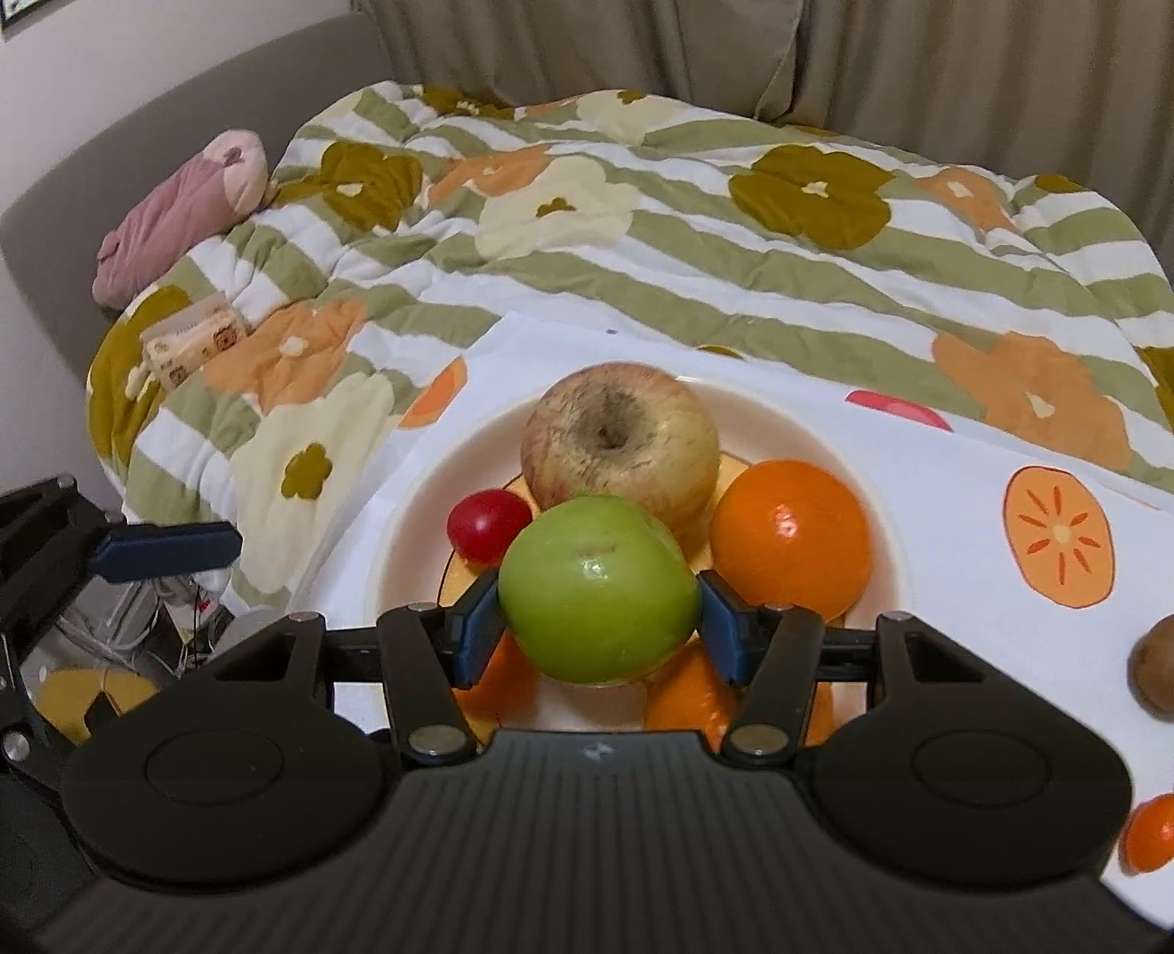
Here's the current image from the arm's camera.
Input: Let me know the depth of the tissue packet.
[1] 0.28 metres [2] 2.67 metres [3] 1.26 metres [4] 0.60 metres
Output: 4
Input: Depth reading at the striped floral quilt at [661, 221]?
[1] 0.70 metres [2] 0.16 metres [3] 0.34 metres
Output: 1
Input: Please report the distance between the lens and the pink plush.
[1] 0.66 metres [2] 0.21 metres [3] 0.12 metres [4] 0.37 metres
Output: 1
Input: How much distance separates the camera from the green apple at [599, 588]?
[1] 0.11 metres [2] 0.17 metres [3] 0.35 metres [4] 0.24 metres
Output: 1
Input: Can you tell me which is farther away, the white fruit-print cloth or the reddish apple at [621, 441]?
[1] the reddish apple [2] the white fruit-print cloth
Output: 2
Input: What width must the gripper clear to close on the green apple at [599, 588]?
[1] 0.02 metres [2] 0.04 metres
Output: 2
